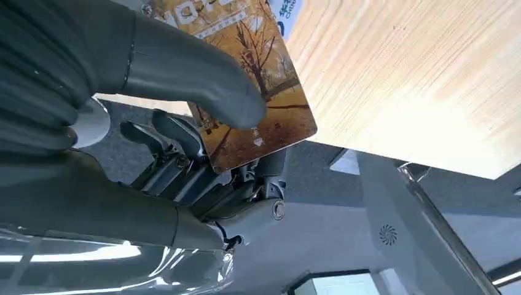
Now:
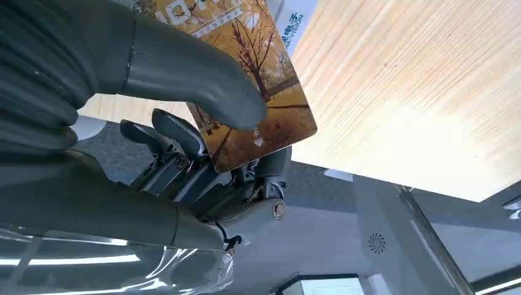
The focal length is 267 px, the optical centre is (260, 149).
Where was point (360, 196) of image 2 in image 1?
[368, 188]
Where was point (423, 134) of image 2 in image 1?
[434, 106]
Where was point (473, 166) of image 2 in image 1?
[487, 139]
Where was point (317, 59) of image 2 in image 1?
[323, 24]
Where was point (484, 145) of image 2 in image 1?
[498, 116]
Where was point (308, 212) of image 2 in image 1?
[315, 209]
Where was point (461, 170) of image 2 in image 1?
[475, 144]
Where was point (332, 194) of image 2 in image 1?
[339, 189]
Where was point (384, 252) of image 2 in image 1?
[395, 243]
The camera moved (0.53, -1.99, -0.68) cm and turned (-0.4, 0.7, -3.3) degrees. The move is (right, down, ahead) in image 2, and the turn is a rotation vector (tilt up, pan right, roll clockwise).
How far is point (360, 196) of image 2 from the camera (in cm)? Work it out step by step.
Same point in image 1: (368, 188)
Lens distortion: small
Corrected for the turn = (368, 188) rotated by (0.4, -0.7, 3.3) degrees = (362, 192)
Disparity in y = 192 − 196 = -4 px, too small to triangulate
Depth by eye ≈ 138.1 cm
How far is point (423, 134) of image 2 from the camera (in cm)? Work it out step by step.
Same point in image 1: (434, 106)
Lens distortion: small
Corrected for the turn = (434, 106) rotated by (0.4, -0.7, 3.3) degrees = (432, 114)
Disparity in y = 114 − 134 = -20 px
Pixels from centre = 114 − 149 = -35 px
Depth = (focal length × move down − pixels from centre × move ahead) ÷ disparity = (267 × (-1.99) − (-35) × (-0.68)) ÷ (-20) = (-531.33 − 23.8) ÷ (-20) = -555.13 ÷ (-20) = 27.8 cm
